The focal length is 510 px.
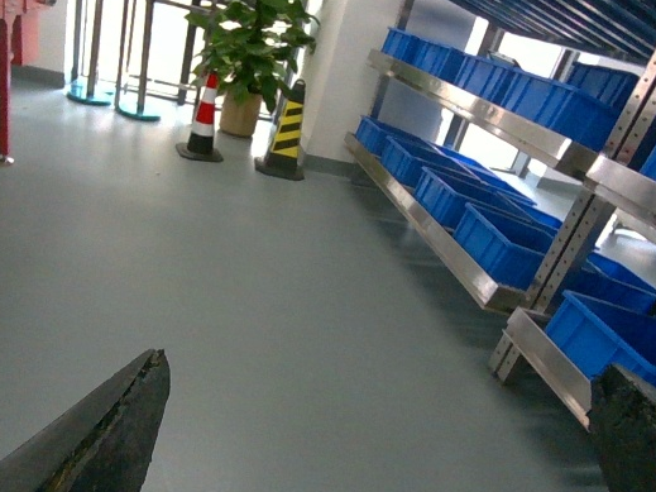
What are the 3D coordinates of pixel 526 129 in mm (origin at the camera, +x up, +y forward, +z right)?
(411, 1805, 700)

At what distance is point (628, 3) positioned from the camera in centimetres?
174.1

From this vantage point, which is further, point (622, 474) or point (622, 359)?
point (622, 359)

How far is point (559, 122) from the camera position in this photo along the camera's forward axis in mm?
1704

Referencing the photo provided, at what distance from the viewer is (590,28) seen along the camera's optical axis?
235.7 cm

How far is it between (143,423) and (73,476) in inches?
0.76

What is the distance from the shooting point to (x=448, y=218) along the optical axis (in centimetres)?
227.1

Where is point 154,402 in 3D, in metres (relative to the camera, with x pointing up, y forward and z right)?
(-0.028, 0.090, -0.031)

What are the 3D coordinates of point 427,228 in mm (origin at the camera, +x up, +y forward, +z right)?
(81, 2346, 458)

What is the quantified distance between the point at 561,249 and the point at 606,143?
0.37m

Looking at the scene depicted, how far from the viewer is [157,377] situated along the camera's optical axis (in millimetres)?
91

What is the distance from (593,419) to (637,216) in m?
1.47

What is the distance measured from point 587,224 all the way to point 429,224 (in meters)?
0.76

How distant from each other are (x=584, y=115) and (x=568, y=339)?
2.458ft

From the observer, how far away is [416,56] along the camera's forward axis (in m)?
2.73

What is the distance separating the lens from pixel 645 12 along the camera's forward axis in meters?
1.76

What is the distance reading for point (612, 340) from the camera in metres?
1.42

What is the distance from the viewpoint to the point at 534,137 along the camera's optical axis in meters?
1.76

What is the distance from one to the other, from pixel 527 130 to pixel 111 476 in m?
1.92

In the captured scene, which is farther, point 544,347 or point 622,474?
point 544,347
